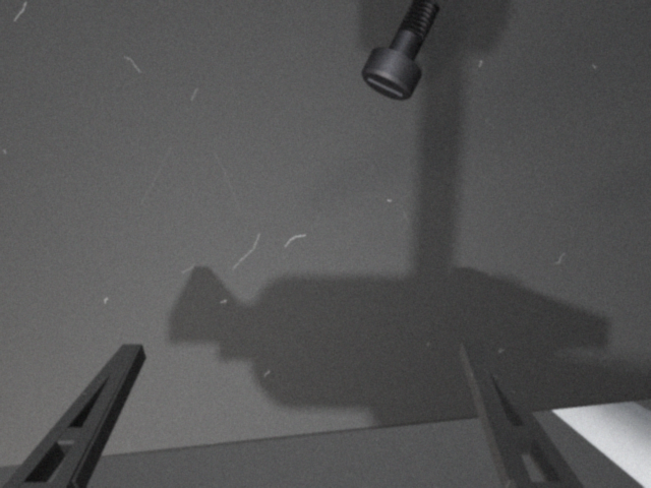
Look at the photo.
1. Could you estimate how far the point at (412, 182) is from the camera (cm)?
Roughly 16.5 centimeters
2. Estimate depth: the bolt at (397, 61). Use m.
Roughly 0.146 meters
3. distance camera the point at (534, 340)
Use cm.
Roughly 16.3 centimeters
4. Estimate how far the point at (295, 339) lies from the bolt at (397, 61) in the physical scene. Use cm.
Roughly 10.1 centimeters
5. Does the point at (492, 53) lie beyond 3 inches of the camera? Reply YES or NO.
YES
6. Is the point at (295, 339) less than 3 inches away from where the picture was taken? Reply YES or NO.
NO
